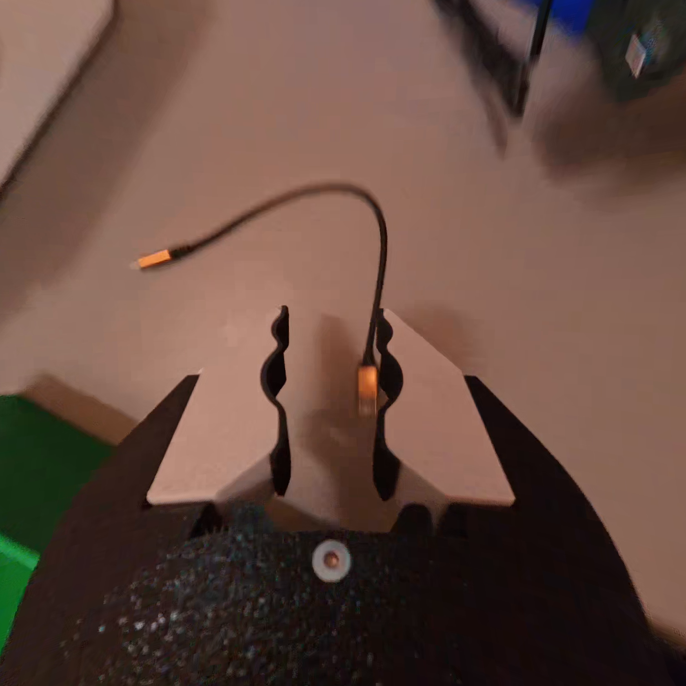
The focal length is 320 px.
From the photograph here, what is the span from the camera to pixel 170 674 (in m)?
0.039

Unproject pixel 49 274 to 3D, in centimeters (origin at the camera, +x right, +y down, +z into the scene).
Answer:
(-20.2, -4.7, 21.1)

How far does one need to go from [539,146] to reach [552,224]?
5.6cm

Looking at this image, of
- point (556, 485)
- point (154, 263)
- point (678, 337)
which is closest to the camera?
point (556, 485)

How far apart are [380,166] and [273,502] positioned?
24.7cm

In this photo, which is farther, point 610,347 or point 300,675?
point 610,347

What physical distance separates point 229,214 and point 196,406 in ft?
0.580

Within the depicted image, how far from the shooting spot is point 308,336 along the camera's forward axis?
0.220 meters

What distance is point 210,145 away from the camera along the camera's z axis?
217 millimetres

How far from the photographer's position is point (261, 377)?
3.62 inches

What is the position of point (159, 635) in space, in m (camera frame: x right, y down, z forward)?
(-0.025, 0.039, 0.042)

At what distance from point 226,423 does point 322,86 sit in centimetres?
24.6

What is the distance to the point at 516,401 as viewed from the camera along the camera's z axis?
0.226 metres

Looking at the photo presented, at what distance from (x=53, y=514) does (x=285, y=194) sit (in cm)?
21.7

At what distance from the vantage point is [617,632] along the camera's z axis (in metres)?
0.047

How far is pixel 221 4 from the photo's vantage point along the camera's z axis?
8.59 inches

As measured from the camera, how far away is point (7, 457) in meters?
0.152

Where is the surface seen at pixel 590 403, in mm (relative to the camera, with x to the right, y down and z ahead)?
(173, 42, 228)

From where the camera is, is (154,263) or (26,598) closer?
(26,598)

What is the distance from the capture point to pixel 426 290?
22.3cm

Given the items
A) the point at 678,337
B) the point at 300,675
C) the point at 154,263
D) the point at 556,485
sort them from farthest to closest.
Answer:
the point at 678,337
the point at 154,263
the point at 556,485
the point at 300,675

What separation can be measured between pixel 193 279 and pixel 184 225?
3.8 cm

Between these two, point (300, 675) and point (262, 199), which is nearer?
point (300, 675)
